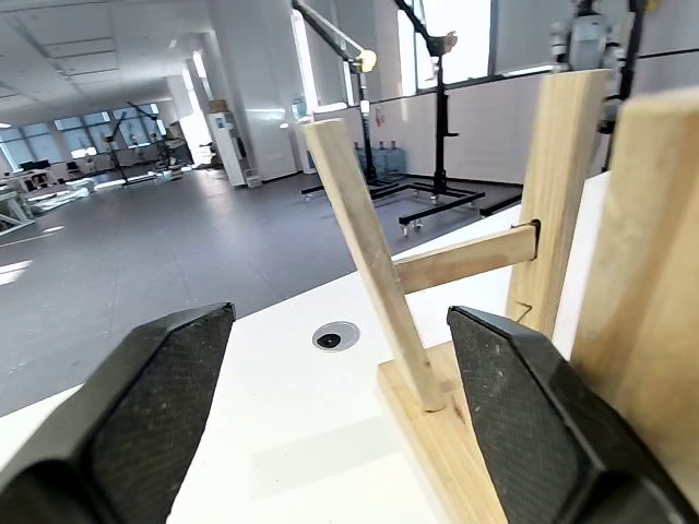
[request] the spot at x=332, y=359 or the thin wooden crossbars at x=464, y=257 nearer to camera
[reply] Pretty sure it's the thin wooden crossbars at x=464, y=257.
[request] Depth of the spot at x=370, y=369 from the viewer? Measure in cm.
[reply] Approximately 32.9 centimeters.
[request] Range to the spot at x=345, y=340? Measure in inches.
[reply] The depth is 14.7 inches.
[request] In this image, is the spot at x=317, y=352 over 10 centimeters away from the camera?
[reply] yes
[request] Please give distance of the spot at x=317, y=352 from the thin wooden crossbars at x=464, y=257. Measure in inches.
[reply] Estimated: 8.4 inches.
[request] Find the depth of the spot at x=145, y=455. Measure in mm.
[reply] Somewhere near 62 millimeters.
